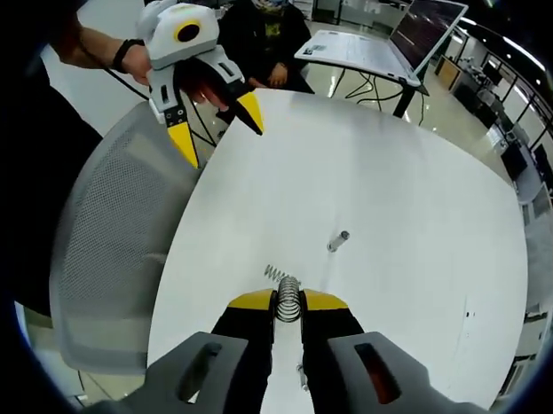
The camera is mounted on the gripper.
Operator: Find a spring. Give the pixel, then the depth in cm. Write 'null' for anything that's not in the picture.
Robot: x=288, y=300, 11.0 cm
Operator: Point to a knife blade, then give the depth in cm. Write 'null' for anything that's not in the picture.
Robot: null
